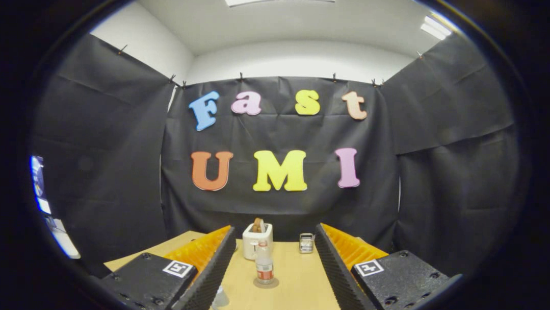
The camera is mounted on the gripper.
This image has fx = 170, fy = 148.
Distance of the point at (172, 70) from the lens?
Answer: 1.619m from the camera.
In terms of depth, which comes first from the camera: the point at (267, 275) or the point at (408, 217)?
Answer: The point at (267, 275) is nearer.
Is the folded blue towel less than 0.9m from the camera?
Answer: This image doesn't seem to have a folded blue towel in it.
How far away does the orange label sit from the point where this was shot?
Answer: 0.421m.
